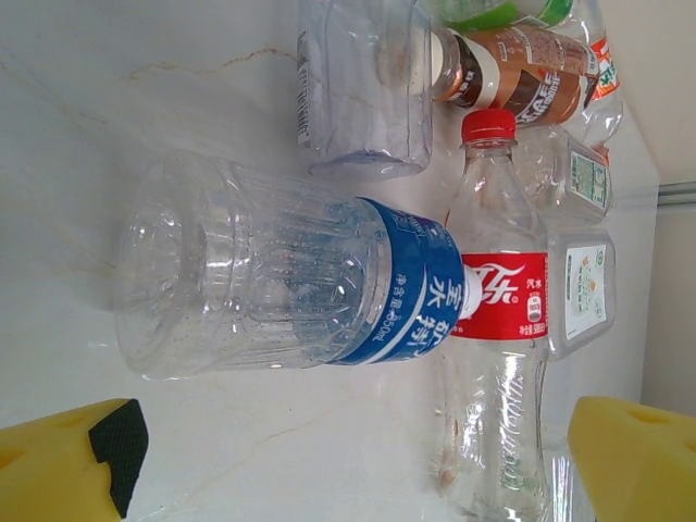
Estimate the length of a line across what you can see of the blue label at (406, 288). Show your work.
Physical span ≈ 5.6 cm
Edges: (392, 360), (420, 218)
Apparent span = √((420 − 392)² + (360 − 218)²) = 145 px
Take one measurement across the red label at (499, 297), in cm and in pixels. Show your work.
Physical span ≈ 4.5 cm
Edges: (499, 252), (499, 339)
Apparent span = 339 − 252 = 87 px
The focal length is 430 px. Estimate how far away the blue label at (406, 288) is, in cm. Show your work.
Distance = focal length × physical span ÷ apparent span = 430 × 5.6 ÷ 145 = 16.6 cm
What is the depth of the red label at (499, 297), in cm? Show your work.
Distance = focal length × physical span ÷ apparent span = 430 × 4.5 ÷ 87 = 22.2 cm
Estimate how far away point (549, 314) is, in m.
0.26
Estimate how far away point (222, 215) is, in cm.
10.8
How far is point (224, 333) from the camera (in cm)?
11.1
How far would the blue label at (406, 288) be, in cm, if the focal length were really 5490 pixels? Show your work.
Distance = focal length × physical span ÷ apparent span = 5490 × 5.6 ÷ 145 = 212.0 cm
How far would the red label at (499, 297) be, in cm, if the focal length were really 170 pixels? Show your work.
Distance = focal length × physical span ÷ apparent span = 170 × 4.5 ÷ 87 = 8.8 cm
